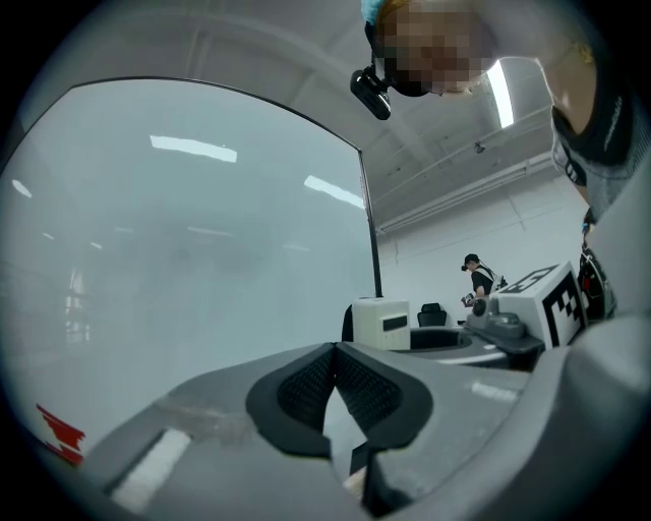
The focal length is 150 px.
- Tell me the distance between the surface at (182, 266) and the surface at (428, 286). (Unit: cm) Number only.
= 331
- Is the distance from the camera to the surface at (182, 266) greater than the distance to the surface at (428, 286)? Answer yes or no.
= no
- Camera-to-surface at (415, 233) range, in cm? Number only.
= 291
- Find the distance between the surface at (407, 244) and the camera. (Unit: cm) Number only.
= 308
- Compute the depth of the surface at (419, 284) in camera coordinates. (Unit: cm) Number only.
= 279
